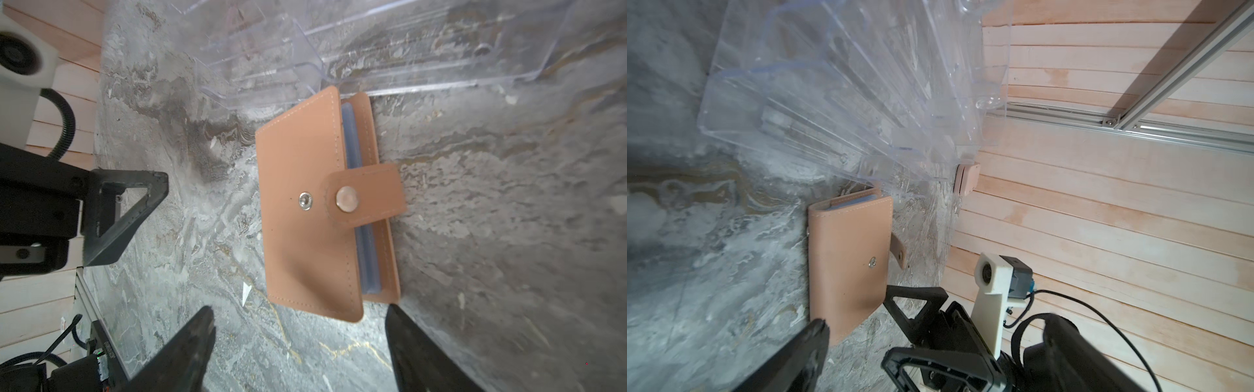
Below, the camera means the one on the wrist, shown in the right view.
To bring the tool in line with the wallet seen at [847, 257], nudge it left.
